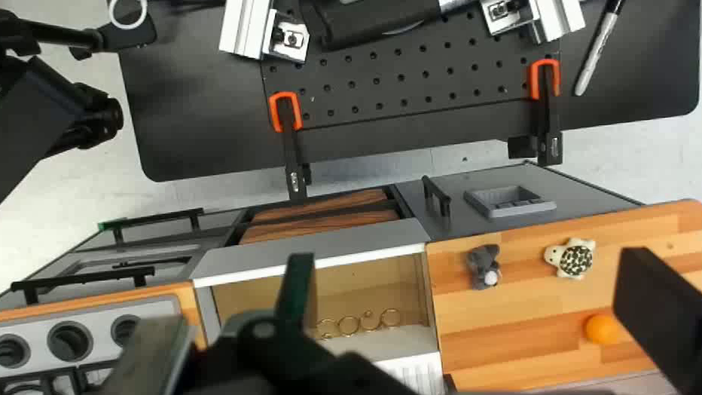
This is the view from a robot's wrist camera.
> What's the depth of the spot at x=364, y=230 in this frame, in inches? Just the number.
35.9
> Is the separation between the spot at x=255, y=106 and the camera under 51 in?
Yep
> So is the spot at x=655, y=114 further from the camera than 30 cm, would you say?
Yep
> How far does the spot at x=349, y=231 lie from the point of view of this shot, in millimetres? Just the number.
926
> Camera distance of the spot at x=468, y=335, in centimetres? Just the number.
78.7
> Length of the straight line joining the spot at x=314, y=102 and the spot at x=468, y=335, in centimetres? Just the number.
41.6
